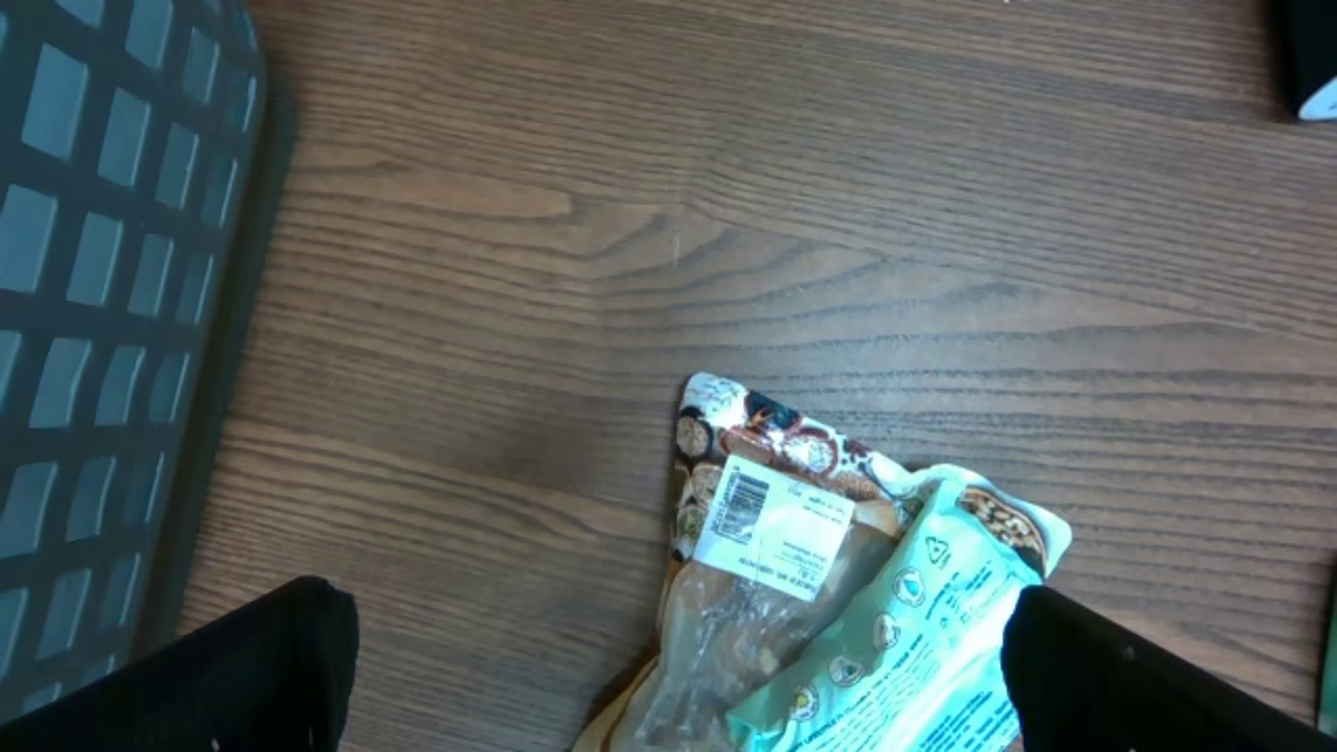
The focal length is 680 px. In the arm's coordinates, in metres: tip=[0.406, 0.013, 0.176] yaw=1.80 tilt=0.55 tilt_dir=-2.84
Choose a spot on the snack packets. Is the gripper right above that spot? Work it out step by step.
Snack packets: pixel (838, 585)
Spot straight below the gripper: (685, 510)
Error right in the image: about 0.055 m
Error up in the image: about -0.026 m
Image right, in the arm's axes = (cos(yaw), sin(yaw)) = (cos(1.80), sin(1.80)) = (-0.227, 0.974)
Image up, in the arm's axes = (-sin(yaw), cos(yaw)) = (-0.974, -0.227)
Move = error right * image right + error up * image up = 0.055 * (-0.227, 0.974) + (-0.026) * (-0.974, -0.227) = (0.013, 0.059) m
Goal = tip + move = (0.406, 0.013) + (0.013, 0.059) = (0.419, 0.072) m
Distance to move = sqrt(0.013^2 + 0.059^2) = 0.060 m
Lined up (within 0.02 m)? 0.060 >= 0.02, so no
